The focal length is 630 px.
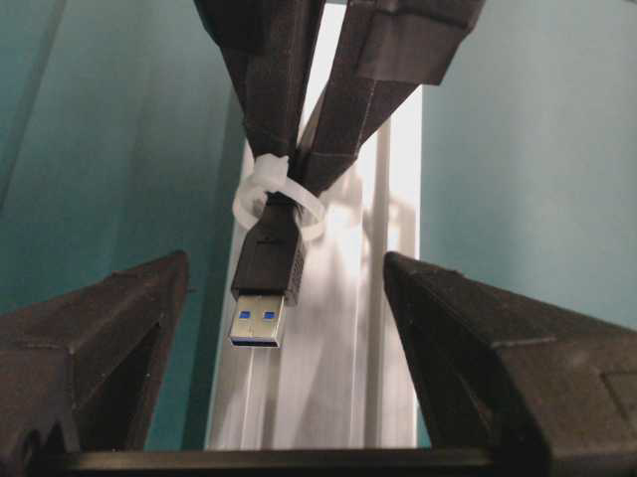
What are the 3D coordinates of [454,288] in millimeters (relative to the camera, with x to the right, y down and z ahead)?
(27, 10, 115)

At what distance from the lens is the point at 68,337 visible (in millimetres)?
89

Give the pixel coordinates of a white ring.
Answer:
(260, 188)

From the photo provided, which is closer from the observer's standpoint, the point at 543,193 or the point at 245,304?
the point at 245,304

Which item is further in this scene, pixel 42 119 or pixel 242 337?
pixel 42 119

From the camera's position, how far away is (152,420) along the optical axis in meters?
0.200

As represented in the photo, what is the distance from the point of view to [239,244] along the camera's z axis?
0.201 metres

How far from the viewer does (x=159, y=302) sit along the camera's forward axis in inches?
5.05

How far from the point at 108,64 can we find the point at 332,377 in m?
0.149

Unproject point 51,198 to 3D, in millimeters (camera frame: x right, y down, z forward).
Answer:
(-91, -13, 225)

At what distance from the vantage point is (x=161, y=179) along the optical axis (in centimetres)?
22.9

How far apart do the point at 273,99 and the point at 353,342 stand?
0.274 ft

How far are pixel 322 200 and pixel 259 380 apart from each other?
0.062 metres

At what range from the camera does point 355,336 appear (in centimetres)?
19.5

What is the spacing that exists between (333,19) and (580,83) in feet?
0.337

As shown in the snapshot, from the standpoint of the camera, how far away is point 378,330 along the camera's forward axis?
0.643 feet

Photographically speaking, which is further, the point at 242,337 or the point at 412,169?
the point at 412,169

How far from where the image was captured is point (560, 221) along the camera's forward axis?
0.232 m
